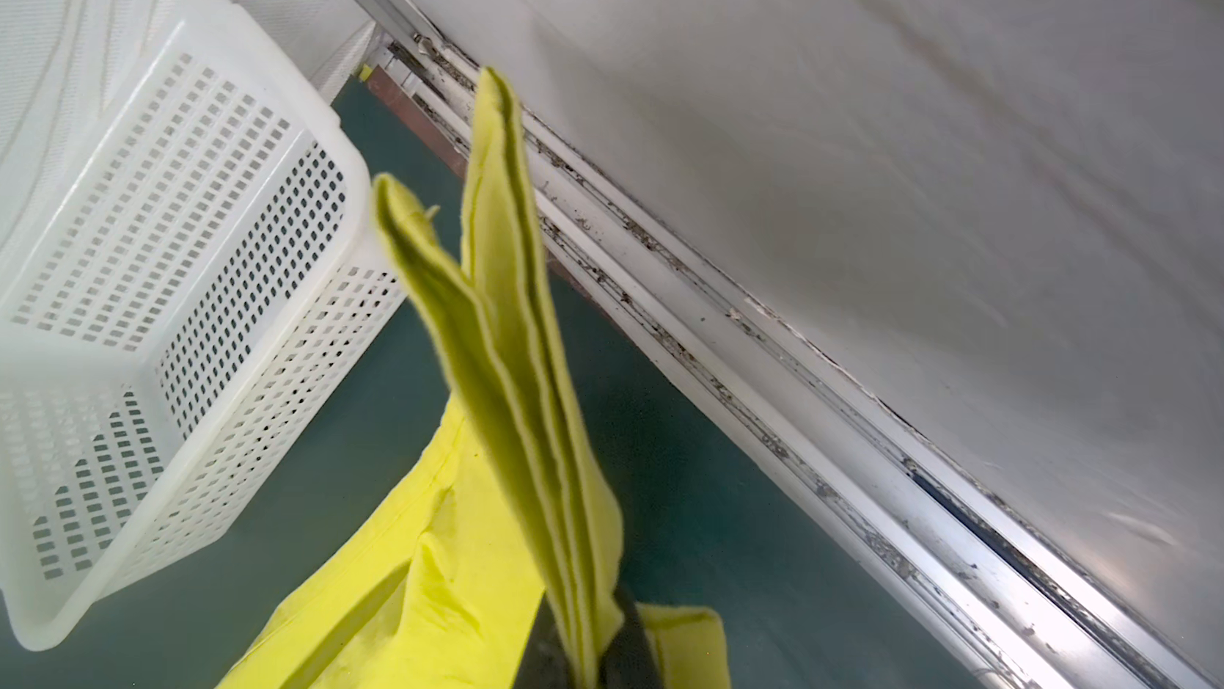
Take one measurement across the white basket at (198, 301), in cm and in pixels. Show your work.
Physical size ≈ 25.6 cm
Edges: (29, 248), (288, 446)
Size in the image = √((288 − 29)² + (446 − 248)²) = 326 px
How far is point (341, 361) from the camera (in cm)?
35.8
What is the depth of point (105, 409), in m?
0.416
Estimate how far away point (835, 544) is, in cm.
24.3
